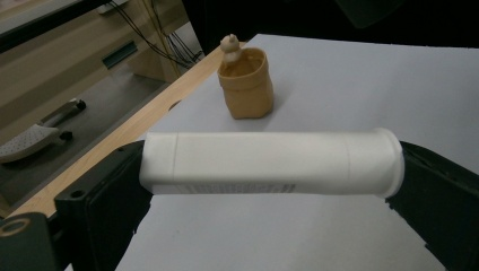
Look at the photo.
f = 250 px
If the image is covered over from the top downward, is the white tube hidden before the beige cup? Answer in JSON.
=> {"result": "no"}
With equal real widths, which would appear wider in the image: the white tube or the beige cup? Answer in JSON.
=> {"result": "the white tube"}
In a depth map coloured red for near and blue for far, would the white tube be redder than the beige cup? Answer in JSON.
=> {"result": "yes"}
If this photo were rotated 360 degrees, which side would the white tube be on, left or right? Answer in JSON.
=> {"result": "right"}
